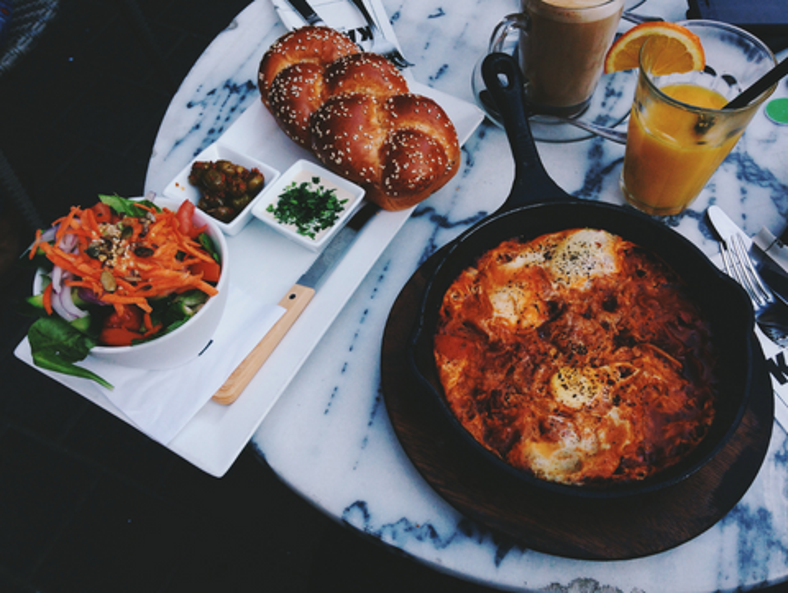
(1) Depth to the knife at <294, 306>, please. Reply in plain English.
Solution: The knife at <294, 306> has a depth from the camera of 49.0 centimetres.
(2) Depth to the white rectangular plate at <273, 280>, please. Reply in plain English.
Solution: The white rectangular plate at <273, 280> has a depth from the camera of 52.7 centimetres.
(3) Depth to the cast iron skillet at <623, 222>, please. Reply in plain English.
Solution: The cast iron skillet at <623, 222> has a depth from the camera of 45.8 centimetres.
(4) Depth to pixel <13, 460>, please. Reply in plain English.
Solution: Pixel <13, 460> has a depth from the camera of 74.1 centimetres.
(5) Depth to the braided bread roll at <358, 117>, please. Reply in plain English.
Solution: The braided bread roll at <358, 117> has a depth from the camera of 53.3 centimetres.
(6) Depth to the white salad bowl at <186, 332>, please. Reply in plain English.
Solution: The white salad bowl at <186, 332> has a depth from the camera of 45.3 centimetres.
